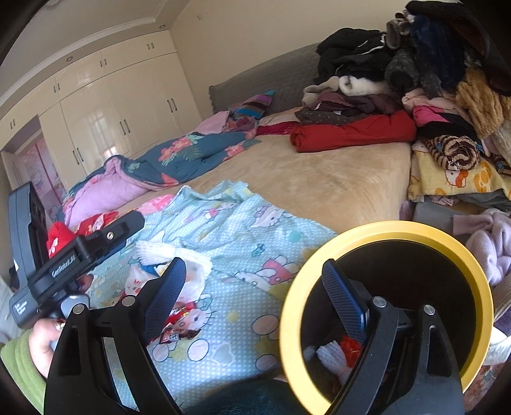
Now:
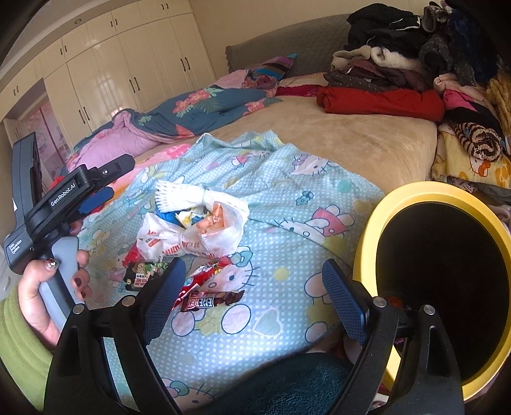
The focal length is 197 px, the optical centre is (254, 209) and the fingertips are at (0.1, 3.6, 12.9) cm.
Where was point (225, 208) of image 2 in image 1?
[187, 265]
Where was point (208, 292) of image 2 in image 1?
[178, 329]
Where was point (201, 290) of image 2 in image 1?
[174, 328]
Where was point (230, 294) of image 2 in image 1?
[192, 331]
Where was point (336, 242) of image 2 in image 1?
[280, 288]
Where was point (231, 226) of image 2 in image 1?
[190, 280]
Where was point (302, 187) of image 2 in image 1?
[257, 240]
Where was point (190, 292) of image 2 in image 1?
[165, 329]
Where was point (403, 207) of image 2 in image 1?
[343, 253]
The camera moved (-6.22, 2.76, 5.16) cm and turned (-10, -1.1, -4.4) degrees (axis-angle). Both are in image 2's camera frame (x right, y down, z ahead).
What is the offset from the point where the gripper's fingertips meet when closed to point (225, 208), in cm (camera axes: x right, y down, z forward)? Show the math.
Match in image 1: (187, 265)
Lens distortion: too large to triangulate
Depth by eye ~ 22.2 cm
Right of the camera = (x - centre x) * depth / focal length = (225 - 254) * 22.2 / 197 = -3.3 cm
Down from the camera = (y - centre y) * depth / focal length = (208 - 209) * 22.2 / 197 = -0.1 cm
Offset = (right, down, depth) - fingertips = (-3.3, -0.1, 22.2) - (0.1, 3.6, 12.9) = (-3.4, -3.7, 9.3) cm
Between the fingers? no
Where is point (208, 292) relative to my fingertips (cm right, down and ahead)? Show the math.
Match in image 1: (178, 329)
Lens distortion: too large to triangulate
Depth by eye ~ 18.3 cm
Right of the camera ~ -4.7 cm
Down from the camera ~ 8.4 cm
Offset = (right, down, depth) - fingertips = (-4.7, 8.4, 18.3) - (0.1, 3.6, 12.9) = (-4.8, 4.8, 5.4) cm
Between the fingers? no
